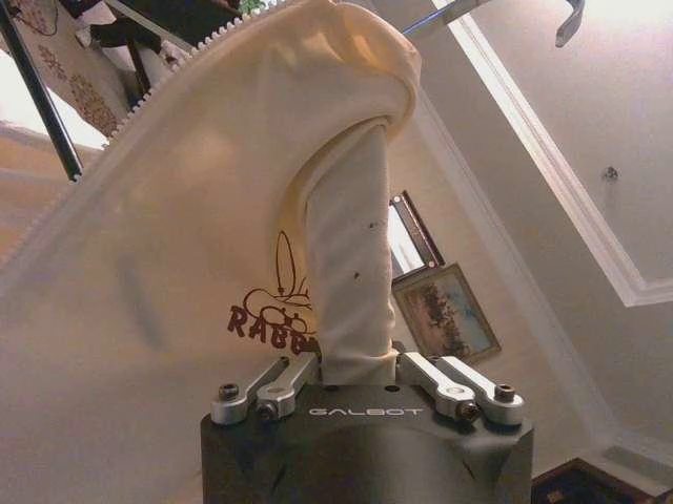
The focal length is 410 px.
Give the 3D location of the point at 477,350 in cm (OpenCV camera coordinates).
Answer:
(123.6, 80.0, 345.5)

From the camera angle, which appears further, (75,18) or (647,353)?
(75,18)

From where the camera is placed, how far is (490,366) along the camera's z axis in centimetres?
339.1

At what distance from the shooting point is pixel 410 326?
3535 millimetres

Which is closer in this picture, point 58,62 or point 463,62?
point 58,62

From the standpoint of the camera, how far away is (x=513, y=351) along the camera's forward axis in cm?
343.9

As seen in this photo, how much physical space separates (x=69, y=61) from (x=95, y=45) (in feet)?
2.680

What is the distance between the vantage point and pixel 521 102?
2777 mm

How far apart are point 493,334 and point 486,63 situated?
213.3 cm

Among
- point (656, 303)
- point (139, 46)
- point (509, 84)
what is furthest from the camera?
point (139, 46)

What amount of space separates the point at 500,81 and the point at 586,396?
2577mm

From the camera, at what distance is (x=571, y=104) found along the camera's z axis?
2389 mm

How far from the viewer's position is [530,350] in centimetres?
343.1

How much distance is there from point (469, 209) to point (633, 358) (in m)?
1.681

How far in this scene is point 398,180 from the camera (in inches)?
149.91

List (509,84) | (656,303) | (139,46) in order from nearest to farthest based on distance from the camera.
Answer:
(656,303) → (509,84) → (139,46)

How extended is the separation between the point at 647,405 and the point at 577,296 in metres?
0.829

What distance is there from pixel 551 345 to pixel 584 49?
2.303 m

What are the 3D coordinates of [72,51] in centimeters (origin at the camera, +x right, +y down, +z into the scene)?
(-176.8, -139.3, 278.3)

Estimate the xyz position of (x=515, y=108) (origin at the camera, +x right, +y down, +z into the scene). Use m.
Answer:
(1.268, -1.011, 2.804)

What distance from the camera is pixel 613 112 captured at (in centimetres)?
213.5

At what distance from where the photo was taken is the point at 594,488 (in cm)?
281.1

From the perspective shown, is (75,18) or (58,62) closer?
(58,62)
